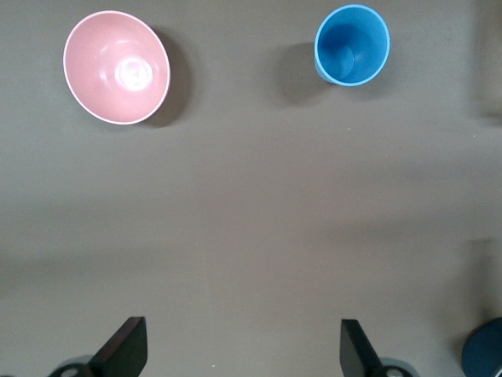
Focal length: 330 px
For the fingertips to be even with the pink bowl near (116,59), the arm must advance 31.7 centimeters.
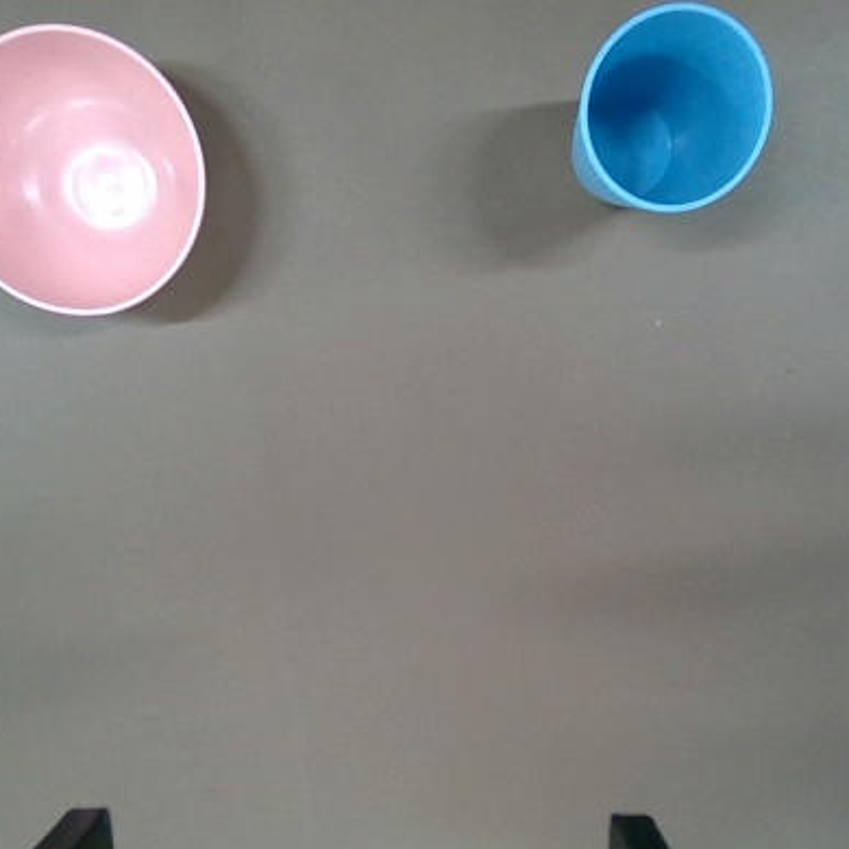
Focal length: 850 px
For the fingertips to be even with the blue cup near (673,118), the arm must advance 31.5 centimeters.
